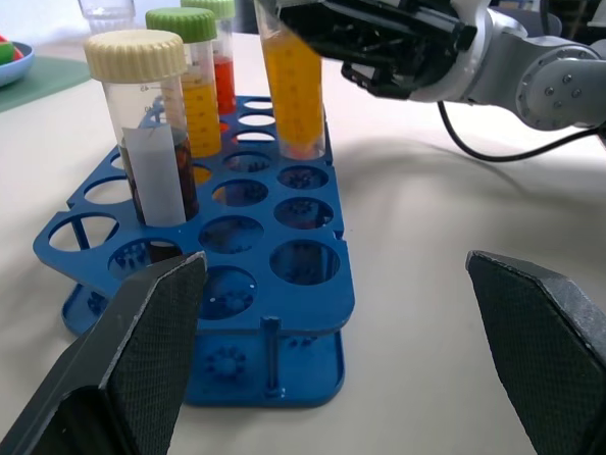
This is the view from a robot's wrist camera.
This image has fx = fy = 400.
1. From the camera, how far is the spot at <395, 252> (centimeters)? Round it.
The camera is 25cm from the spot at <395, 252>.
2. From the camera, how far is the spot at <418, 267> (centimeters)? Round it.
The camera is 24cm from the spot at <418, 267>.
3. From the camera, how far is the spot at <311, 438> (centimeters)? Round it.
The camera is 15cm from the spot at <311, 438>.
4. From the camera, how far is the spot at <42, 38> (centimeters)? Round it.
The camera is 67cm from the spot at <42, 38>.
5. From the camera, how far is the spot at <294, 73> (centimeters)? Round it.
The camera is 21cm from the spot at <294, 73>.
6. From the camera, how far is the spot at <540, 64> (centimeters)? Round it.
The camera is 26cm from the spot at <540, 64>.
